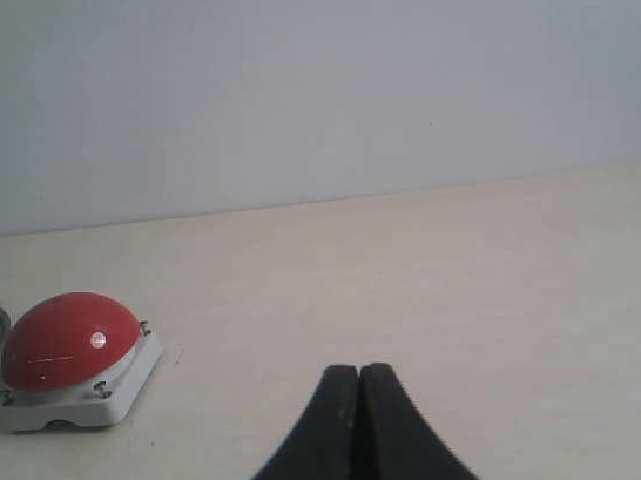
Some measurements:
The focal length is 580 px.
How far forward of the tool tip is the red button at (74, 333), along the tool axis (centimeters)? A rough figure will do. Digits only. 25
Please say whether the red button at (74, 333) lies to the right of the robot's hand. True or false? False
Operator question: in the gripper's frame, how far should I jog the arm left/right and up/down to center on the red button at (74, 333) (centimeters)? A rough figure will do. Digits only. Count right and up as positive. [-18, -12]
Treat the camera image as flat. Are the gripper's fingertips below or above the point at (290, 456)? Above
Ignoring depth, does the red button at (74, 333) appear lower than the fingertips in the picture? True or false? False
